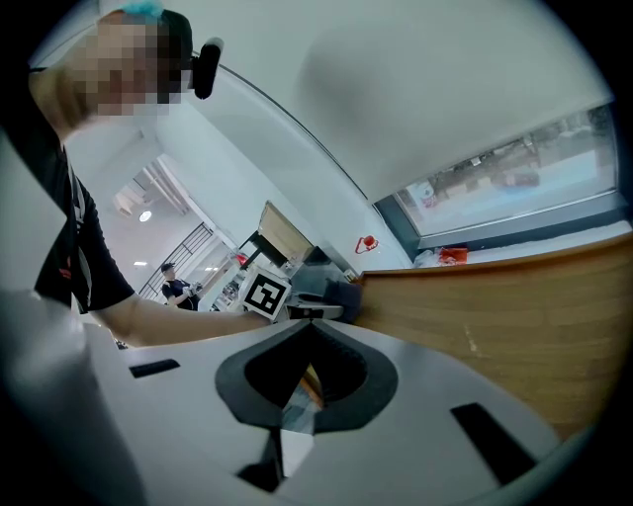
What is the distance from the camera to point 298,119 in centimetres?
40.7

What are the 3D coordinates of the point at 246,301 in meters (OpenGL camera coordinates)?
(-0.110, -0.088, -0.222)

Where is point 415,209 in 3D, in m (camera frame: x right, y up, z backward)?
(0.504, 0.195, -0.651)

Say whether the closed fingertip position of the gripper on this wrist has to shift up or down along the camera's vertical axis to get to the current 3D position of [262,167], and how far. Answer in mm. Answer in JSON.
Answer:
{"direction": "up", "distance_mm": 280}

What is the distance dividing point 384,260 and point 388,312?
0.708 ft

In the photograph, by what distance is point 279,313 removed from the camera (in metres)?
0.234

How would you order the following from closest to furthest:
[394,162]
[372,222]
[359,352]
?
[359,352] < [394,162] < [372,222]

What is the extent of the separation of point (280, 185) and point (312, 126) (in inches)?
9.29

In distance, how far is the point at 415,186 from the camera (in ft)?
2.327

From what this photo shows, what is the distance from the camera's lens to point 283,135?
1.382ft

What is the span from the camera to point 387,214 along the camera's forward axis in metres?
0.543

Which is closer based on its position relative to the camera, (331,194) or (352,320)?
(352,320)

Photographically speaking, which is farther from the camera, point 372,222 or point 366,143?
point 372,222

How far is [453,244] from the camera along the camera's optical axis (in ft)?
1.502

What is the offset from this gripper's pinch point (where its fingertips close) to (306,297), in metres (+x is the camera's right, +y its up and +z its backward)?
(-0.012, -0.056, -0.208)

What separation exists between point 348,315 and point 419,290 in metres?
0.149

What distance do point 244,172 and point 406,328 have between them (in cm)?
58.2

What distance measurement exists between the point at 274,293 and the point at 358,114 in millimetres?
462

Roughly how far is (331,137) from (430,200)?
0.674 m

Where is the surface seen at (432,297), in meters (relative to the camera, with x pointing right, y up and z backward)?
(0.200, -0.085, -0.208)

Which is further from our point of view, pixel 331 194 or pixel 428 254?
pixel 428 254

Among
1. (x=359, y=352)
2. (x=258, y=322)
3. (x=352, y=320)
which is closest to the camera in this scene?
(x=359, y=352)

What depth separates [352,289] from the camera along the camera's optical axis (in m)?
0.293

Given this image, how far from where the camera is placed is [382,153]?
0.348 meters

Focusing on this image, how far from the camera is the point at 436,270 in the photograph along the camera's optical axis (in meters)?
0.227

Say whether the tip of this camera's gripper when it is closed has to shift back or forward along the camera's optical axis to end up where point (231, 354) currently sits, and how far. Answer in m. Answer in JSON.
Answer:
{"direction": "back", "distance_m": 0.050}

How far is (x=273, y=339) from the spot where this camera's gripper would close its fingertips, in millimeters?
36
